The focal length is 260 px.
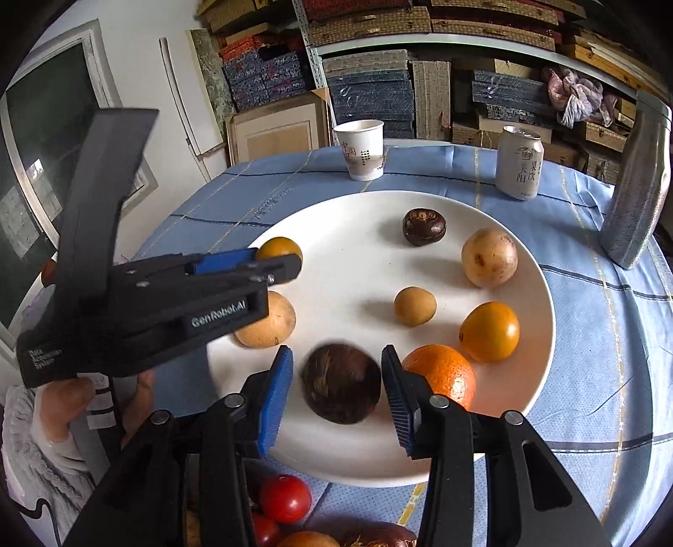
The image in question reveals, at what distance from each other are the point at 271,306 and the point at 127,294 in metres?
0.105

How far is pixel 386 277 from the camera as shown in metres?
0.215

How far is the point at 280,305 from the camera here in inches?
7.08

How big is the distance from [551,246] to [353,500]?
291 mm

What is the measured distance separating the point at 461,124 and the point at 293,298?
1160 millimetres

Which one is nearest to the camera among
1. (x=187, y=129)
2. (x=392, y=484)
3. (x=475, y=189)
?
(x=392, y=484)

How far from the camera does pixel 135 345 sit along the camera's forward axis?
2.66 inches

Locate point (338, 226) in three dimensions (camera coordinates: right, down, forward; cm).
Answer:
(0.0, -6.1, 25.9)

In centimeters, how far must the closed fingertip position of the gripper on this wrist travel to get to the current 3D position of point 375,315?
6.9

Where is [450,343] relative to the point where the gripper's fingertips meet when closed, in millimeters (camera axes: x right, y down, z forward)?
(75, 2, 33)

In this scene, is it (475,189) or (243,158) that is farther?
(243,158)

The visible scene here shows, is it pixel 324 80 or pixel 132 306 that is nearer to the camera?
pixel 132 306

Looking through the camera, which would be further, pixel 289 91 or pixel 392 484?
pixel 289 91

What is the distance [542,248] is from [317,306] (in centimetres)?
23.7

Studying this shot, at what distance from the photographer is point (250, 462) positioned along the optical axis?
13.5cm

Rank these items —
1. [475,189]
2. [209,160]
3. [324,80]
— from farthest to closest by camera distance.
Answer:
[209,160] > [324,80] > [475,189]

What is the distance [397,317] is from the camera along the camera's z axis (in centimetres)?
17.7

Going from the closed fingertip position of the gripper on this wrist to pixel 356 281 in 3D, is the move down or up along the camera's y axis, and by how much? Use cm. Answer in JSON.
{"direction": "up", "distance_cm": 4.1}

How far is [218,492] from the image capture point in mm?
39

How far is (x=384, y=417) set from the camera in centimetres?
13.8

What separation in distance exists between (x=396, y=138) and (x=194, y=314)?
1.262 m

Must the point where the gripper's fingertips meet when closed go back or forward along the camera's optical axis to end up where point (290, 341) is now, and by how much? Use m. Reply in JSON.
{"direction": "forward", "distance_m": 0.060}

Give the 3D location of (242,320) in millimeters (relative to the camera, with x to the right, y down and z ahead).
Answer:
(-41, 14, 105)

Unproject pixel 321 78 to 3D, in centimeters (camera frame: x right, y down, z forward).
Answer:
(-7.8, -99.0, 93.6)

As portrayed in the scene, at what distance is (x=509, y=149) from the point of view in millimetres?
234

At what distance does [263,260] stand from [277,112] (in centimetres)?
126.3

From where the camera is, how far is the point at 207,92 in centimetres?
102.6
